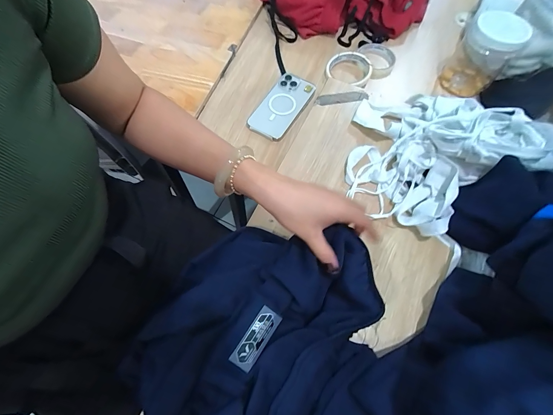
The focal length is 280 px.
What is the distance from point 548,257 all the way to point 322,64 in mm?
564

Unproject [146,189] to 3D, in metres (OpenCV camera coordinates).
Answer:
(-0.210, -0.029, 0.437)

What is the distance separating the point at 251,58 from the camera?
642 mm

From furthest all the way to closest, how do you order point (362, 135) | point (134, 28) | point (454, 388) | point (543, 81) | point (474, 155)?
1. point (134, 28)
2. point (543, 81)
3. point (362, 135)
4. point (474, 155)
5. point (454, 388)

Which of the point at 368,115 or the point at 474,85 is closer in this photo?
the point at 368,115

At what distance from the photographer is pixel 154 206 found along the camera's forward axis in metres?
0.432

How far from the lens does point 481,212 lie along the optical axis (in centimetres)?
37.8

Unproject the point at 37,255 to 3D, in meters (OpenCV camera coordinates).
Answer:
(-0.221, 0.045, 0.245)

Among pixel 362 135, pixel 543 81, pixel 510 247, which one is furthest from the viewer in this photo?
pixel 543 81

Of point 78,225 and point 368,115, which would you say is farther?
point 368,115

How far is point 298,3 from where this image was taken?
621 millimetres

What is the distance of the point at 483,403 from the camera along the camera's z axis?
0.688ft

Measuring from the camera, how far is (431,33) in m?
0.693

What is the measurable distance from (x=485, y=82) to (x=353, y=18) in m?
0.324

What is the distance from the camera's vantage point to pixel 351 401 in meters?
0.288

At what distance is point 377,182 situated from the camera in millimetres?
458

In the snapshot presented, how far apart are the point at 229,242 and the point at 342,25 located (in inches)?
24.58

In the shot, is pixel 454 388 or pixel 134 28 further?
pixel 134 28

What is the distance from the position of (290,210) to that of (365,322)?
152 millimetres

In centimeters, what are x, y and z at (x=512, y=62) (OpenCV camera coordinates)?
(46.3, -28.6, 57.7)

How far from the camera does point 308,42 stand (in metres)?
0.672

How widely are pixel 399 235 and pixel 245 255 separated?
0.235m

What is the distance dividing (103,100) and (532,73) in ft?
2.508
